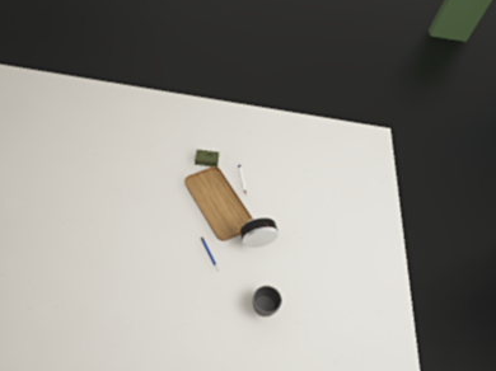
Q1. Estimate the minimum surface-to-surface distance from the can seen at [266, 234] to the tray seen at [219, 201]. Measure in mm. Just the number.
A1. 9

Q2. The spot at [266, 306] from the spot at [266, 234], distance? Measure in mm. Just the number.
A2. 157

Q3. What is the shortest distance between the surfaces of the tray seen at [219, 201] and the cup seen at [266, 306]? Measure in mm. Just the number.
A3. 150

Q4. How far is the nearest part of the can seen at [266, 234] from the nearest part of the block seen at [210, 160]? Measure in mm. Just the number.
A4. 217

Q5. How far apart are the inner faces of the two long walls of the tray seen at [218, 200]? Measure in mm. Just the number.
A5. 99

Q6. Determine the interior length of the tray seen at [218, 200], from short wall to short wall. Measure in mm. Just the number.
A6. 203

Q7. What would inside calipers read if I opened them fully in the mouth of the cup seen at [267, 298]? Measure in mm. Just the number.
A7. 55

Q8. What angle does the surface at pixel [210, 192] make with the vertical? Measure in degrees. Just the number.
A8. 90

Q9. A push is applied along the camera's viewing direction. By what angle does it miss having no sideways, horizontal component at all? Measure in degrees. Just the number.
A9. 38

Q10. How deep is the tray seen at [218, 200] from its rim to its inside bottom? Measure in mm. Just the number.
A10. 11

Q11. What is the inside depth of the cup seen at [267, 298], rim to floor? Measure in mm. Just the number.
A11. 39

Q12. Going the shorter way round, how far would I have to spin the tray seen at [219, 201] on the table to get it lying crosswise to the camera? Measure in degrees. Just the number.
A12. 60

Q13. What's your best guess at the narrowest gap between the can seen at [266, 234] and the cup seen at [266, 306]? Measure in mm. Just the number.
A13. 111

